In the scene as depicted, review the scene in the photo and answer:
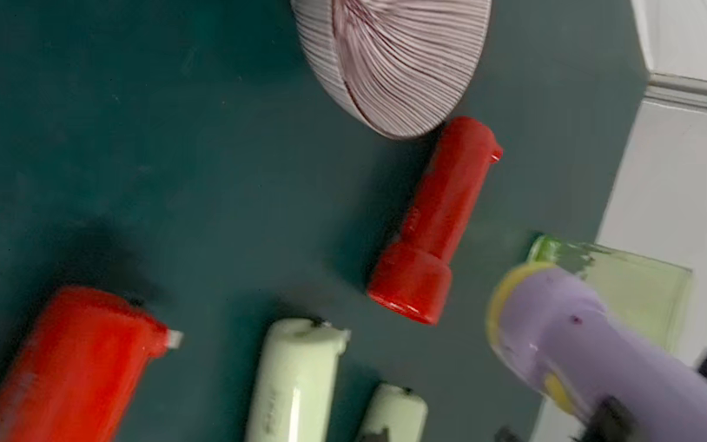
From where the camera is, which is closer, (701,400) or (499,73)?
(701,400)

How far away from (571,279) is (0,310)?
0.200 m

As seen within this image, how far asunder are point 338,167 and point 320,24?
11.3 cm

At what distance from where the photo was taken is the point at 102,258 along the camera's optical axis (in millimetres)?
234

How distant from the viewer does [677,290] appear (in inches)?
18.61

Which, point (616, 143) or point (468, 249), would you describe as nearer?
point (468, 249)

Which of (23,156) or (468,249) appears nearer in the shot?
(23,156)

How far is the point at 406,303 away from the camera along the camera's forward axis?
1.121 feet

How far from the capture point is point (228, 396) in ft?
0.998

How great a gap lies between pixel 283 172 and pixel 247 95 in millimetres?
43

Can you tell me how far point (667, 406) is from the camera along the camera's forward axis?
17.2 cm

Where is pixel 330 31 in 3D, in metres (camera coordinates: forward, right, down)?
(0.205, -0.007, -0.064)

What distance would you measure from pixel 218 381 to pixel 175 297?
0.053m

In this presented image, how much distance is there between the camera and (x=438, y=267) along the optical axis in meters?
0.347

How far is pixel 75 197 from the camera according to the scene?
0.219 metres

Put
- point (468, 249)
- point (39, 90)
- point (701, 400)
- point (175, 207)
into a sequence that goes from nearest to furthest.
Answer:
point (701, 400), point (39, 90), point (175, 207), point (468, 249)

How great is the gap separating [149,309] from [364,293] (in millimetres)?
139

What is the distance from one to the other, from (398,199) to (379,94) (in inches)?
3.95

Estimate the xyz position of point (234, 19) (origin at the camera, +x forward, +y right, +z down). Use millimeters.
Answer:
(242, -47, -79)

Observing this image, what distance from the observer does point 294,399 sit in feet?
0.970

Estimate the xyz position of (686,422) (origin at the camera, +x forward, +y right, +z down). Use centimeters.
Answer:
(16.5, 9.7, 5.4)

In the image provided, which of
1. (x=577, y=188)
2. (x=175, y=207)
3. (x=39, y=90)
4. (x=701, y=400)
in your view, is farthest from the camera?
(x=577, y=188)

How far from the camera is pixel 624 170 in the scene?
0.771 meters
